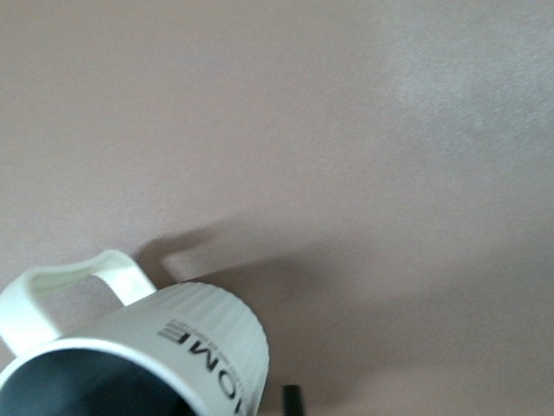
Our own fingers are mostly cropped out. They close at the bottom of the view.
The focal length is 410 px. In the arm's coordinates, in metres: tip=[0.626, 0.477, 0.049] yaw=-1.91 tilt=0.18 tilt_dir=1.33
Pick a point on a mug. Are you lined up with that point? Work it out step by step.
Mug: pixel (129, 394)
Spot straight below the gripper: (241, 405)
Error right in the picture: about -0.052 m
Error up in the picture: about -0.002 m
Picture right, in the arm's axes = (cos(yaw), sin(yaw)) = (cos(-1.91), sin(-1.91)) = (-0.333, -0.943)
Picture up, in the arm's axes = (-sin(yaw), cos(yaw)) = (0.943, -0.333)
Move = error right * picture right + error up * picture up = -0.052 * (-0.333, -0.943) + (-0.002) * (0.943, -0.333) = (0.015, 0.050) m
Goal = tip + move = (0.626, 0.477) + (0.015, 0.050) = (0.641, 0.527) m
Distance to move = sqrt(0.015^2 + 0.050^2) = 0.052 m
Lined up (within 0.02 m)? 0.052 >= 0.02, so no
